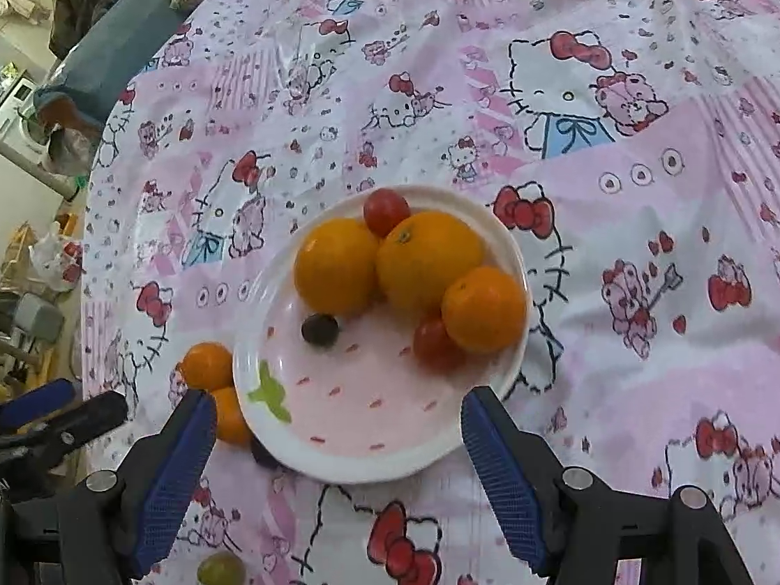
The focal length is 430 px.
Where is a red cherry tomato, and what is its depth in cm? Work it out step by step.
Location: (386, 213)
Edges: (366, 224), (402, 195)
Span in pixels = √((402 − 366)² + (224 − 195)²) = 46 px
Physical span ≈ 3.0 cm
Distance from the camera = focal length × physical span / span in pixels = 430 × 3.0 / 46 = 28.0 cm
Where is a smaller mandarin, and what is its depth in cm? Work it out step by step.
Location: (485, 309)
Edges: (466, 273), (504, 351)
Span in pixels = √((504 − 466)² + (351 − 273)²) = 87 px
Physical span ≈ 4.2 cm
Distance from the camera = focal length × physical span / span in pixels = 430 × 4.2 / 87 = 20.8 cm
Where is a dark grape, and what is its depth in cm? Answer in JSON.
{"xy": [319, 330], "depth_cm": 28.3}
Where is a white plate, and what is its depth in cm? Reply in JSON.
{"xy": [356, 448], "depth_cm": 23.3}
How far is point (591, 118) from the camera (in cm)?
23.8
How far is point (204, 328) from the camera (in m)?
0.34
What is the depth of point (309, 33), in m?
0.45
